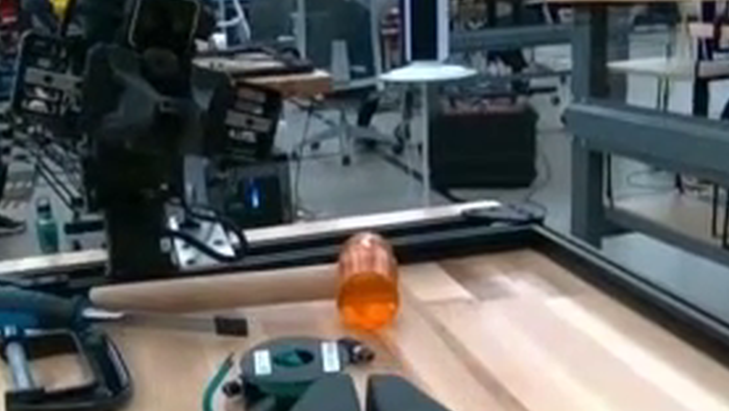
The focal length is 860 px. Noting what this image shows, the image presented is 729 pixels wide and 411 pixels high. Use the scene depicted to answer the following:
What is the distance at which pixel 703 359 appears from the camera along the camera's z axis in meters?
0.575

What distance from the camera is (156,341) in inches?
25.13

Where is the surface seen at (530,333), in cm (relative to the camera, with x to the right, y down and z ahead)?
(11.9, 9.4, 63.2)

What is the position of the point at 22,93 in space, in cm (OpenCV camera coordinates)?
(-22.7, -7.4, 55.0)

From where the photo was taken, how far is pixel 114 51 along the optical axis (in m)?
0.542

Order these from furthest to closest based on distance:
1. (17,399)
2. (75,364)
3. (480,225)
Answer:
(480,225) → (75,364) → (17,399)

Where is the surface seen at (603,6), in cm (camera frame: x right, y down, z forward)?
(56.3, -46.9, 214.8)

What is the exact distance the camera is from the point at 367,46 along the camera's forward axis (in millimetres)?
4559

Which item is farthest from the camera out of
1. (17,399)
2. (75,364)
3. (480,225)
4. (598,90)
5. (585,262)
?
(598,90)

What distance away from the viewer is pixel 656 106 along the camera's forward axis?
84.16 inches

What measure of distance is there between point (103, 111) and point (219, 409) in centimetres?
20.6

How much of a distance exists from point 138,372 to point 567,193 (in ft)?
12.137

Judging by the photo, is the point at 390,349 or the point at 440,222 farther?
the point at 440,222

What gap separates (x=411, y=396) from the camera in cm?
9.6

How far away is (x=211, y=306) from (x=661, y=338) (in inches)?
13.34

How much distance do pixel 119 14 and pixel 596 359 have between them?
41.6 centimetres

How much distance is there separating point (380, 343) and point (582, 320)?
6.06 inches

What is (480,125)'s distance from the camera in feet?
14.012

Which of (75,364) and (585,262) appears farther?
(585,262)

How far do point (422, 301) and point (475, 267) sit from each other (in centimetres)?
9.4

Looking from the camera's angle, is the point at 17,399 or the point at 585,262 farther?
the point at 585,262

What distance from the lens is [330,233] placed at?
84.5 centimetres

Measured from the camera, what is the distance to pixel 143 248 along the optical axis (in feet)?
2.367
